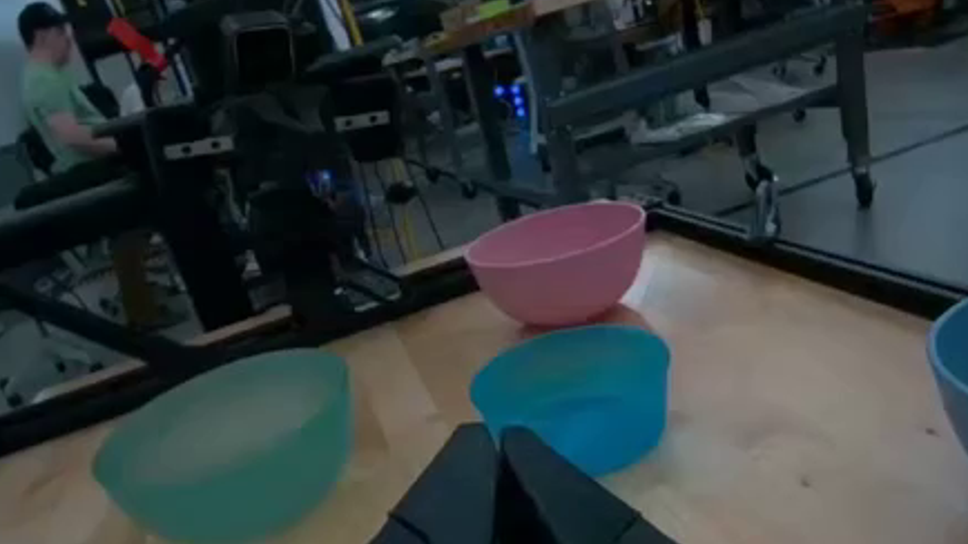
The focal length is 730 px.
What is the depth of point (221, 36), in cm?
53.8
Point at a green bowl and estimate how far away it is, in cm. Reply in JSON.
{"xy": [177, 484], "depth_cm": 39.8}
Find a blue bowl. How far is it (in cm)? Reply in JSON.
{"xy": [574, 386], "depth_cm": 47.1}
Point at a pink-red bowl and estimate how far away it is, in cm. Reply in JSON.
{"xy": [554, 264], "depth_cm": 53.6}
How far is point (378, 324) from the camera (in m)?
0.73
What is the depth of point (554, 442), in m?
0.43
